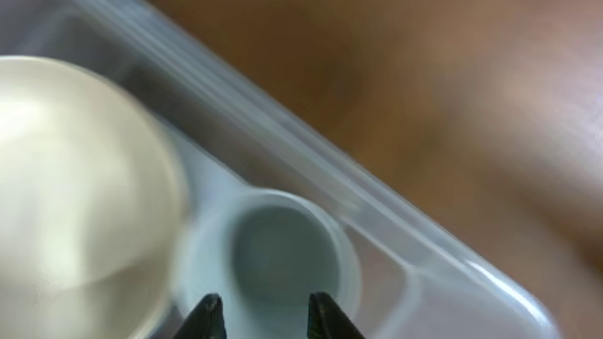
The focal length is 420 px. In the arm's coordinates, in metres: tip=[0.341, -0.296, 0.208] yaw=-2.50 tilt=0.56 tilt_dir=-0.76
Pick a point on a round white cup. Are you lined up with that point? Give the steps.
Round white cup: pixel (267, 252)
Going straight down, the gripper lands at: (299, 243)
Error right in the image ≈ -0.023 m
Error up in the image ≈ -0.008 m
Image right, in the arm's axes = (cos(yaw), sin(yaw)) = (cos(-2.50), sin(-2.50)) = (-0.801, -0.598)
Image up, in the arm's axes = (-sin(yaw), cos(yaw)) = (0.598, -0.801)
Move = error right · image right + error up · image up = -0.023 · (-0.801, -0.598) + (-0.008) · (0.598, -0.801) = (0.014, 0.020) m
Target = tip + move = (0.341, -0.296) + (0.014, 0.020) = (0.355, -0.276) m
Distance to move = √(0.014² + 0.020²) = 0.024 m
Lined up (within 0.02 m)? 0.024 ≥ 0.02, so no
